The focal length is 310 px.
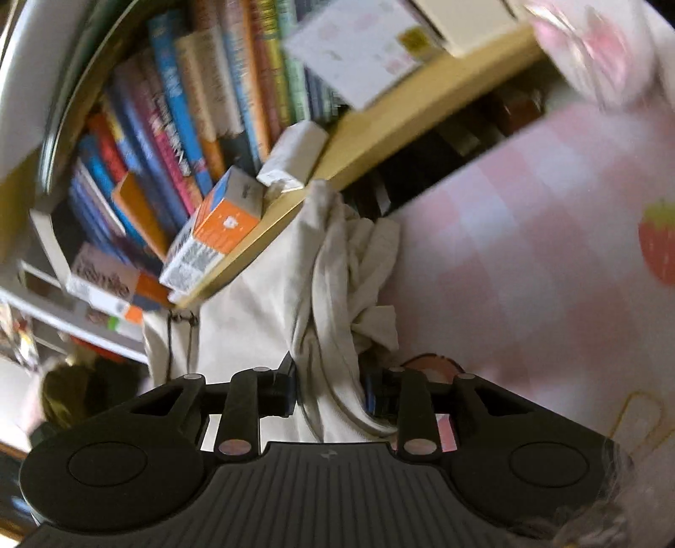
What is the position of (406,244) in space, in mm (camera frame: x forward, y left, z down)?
(182, -47, -21)

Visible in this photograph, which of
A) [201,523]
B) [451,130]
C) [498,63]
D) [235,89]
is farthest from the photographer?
[451,130]

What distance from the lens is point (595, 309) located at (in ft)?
0.297

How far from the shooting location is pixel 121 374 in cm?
53.0

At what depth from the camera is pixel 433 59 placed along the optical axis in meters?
0.171

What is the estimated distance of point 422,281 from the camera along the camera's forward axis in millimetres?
163

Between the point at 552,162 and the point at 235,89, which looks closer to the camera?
the point at 552,162

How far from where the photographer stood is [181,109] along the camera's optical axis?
21.2 centimetres

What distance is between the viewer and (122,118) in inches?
8.36

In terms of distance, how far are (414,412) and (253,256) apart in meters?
0.222

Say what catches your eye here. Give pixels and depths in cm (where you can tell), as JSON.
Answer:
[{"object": "orange-and-white box", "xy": [210, 235], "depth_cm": 26.4}, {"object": "pale wrapped packet", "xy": [292, 155], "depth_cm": 21.3}, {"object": "cream garment", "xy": [262, 295]}]

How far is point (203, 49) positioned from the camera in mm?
181

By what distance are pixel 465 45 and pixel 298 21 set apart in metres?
0.115

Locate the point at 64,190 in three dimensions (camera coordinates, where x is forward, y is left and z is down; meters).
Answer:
(0.271, 0.320, -0.110)

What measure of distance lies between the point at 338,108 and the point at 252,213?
112 millimetres

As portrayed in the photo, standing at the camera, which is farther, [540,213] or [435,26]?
[435,26]

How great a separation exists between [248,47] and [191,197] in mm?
159

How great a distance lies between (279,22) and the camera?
0.168 m
